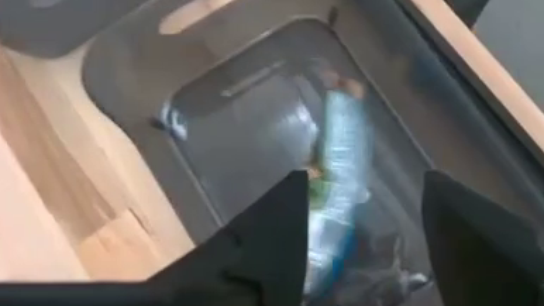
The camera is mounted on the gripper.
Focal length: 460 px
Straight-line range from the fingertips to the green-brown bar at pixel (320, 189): 5.2 inches.
